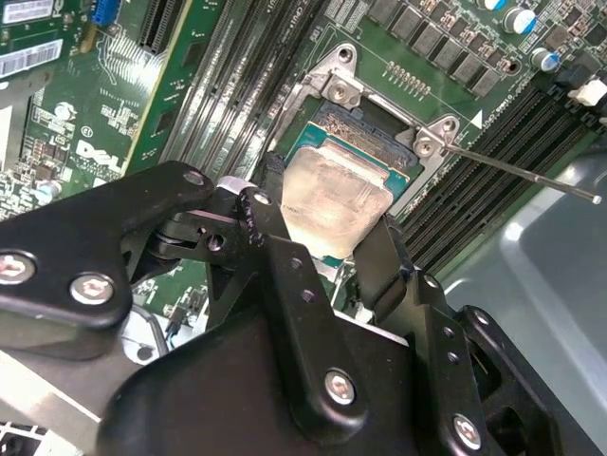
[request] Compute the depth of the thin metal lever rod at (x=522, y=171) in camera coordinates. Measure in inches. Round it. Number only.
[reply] 5
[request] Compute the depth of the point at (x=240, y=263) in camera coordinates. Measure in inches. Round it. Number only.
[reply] 4
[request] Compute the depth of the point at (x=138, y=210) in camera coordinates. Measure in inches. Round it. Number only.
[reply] 3
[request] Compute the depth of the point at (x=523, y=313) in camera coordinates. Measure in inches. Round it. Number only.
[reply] 7
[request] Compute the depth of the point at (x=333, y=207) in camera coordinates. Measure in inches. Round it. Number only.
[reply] 6
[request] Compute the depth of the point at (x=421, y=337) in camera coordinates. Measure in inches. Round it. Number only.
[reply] 4
